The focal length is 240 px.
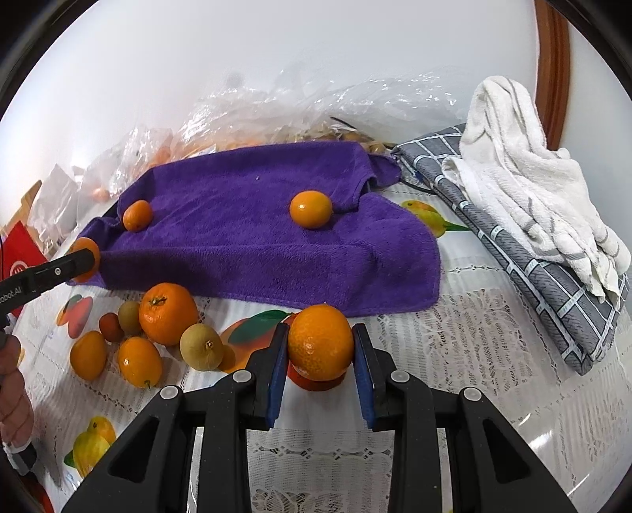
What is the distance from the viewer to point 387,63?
0.928 ft

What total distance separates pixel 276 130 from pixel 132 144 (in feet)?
0.939

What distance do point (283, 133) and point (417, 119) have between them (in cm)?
19.0

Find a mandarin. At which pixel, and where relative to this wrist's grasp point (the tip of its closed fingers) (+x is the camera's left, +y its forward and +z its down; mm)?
[321, 347], offset (1, -32, -4)

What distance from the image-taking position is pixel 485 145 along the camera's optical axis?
22.4 centimetres

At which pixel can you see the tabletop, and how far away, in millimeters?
[454, 374], 116 millimeters

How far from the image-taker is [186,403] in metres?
0.063

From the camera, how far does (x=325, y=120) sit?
29.4 cm

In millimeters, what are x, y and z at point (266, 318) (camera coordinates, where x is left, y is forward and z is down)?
(35, 153, 33)

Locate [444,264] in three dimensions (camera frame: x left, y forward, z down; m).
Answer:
(-0.099, 0.176, -0.003)

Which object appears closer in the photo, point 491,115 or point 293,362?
point 293,362

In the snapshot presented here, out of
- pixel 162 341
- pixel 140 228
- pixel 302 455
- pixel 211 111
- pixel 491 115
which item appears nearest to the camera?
pixel 302 455

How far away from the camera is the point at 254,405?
0.218ft

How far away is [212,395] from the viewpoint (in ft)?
0.209

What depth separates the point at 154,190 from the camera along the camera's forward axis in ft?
0.978

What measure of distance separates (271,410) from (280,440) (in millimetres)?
55

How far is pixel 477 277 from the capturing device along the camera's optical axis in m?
0.161

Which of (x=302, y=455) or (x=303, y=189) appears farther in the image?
(x=303, y=189)

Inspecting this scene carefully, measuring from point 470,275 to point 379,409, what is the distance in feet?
0.472
